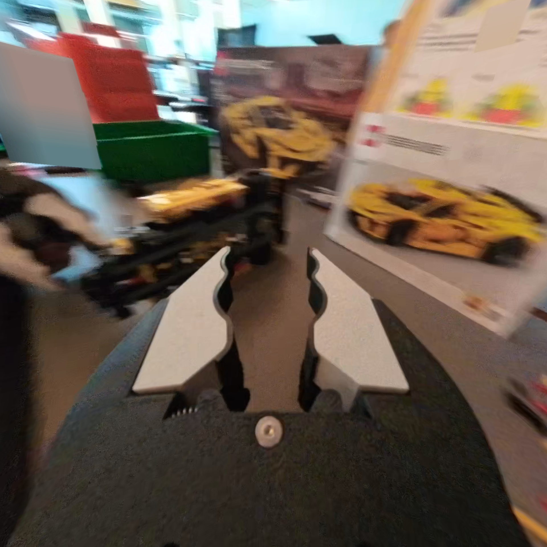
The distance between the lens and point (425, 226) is 0.306 metres.
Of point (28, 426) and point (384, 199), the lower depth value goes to point (28, 426).
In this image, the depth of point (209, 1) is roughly 4.358 metres.
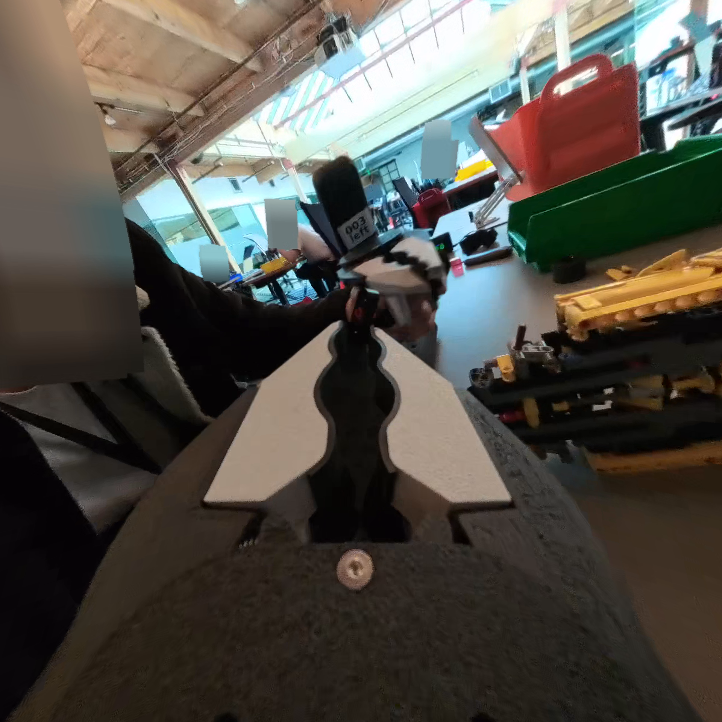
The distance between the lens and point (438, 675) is 0.039 metres.
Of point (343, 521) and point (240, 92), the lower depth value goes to point (343, 521).
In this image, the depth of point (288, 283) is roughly 4.845 metres.
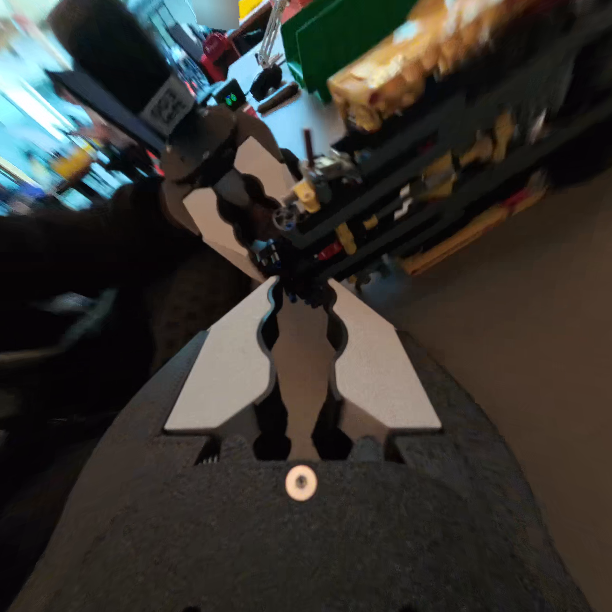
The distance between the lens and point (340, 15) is 0.371 metres.
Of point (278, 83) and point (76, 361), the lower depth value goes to point (76, 361).
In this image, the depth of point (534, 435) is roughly 0.117 metres.
